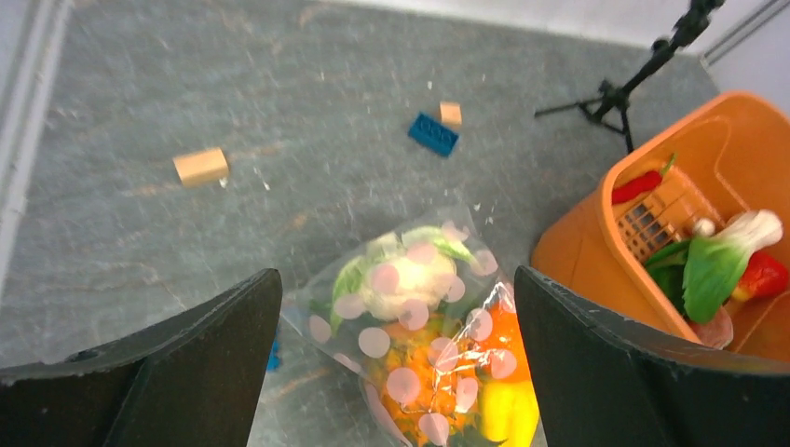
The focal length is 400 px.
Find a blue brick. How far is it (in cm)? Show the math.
Location: (429, 132)
Edges: (414, 123), (453, 148)
Size in the image = sqrt((453 - 414)^2 + (148 - 123)^2) = 46 px
Actual size: about 6.3 cm
Distance = focal length * actual size / size in the image = 400 * 6.3 / 46 = 54.8 cm
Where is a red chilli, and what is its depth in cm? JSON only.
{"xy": [646, 182], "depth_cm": 58.2}
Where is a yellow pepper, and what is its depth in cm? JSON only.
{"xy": [509, 400], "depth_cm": 37.8}
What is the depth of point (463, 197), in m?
0.536
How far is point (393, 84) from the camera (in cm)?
58.0
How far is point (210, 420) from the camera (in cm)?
9.3
